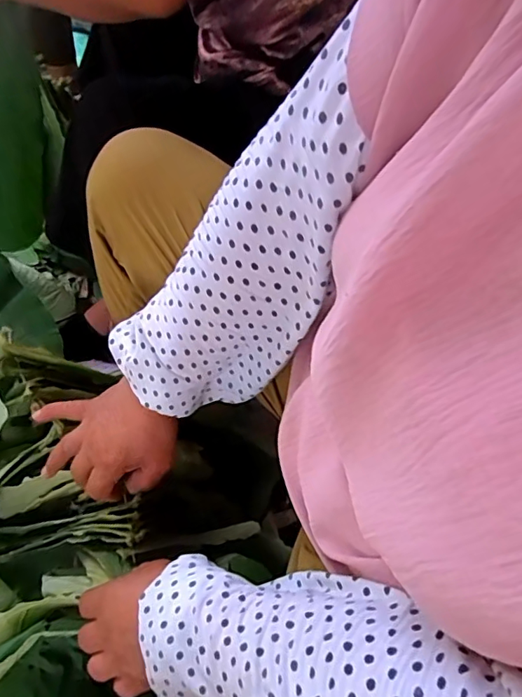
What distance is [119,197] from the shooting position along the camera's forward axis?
469 mm

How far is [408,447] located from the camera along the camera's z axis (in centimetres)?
24.4

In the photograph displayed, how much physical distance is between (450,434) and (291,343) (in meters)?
0.193

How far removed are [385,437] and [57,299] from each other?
79.5 centimetres

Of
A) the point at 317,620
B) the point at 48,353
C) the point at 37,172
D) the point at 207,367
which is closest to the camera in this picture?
the point at 317,620

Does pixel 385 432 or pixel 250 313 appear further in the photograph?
pixel 250 313

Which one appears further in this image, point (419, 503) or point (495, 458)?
point (419, 503)

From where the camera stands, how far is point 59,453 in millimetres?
497

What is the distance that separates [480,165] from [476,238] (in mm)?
30

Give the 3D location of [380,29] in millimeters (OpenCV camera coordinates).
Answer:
(53, -151, 244)

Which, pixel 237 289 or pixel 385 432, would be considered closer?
pixel 385 432

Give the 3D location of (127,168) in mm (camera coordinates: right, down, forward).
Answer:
(-135, -178, 470)

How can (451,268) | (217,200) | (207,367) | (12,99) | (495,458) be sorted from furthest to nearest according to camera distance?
1. (12,99)
2. (207,367)
3. (217,200)
4. (451,268)
5. (495,458)

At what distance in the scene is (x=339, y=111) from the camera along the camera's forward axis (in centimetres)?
26.9

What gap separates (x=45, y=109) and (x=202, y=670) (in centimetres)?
82.3

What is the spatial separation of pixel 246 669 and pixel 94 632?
0.190 metres

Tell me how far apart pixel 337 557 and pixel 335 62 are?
303 mm

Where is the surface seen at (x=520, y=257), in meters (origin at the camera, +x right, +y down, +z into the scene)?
(0.093, -0.034, 0.203)

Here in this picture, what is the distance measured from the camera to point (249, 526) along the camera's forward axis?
2.136 feet

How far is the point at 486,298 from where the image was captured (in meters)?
0.218

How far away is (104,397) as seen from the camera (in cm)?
49.3

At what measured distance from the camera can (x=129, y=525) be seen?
20.48 inches

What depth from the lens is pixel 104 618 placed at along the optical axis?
16.37 inches
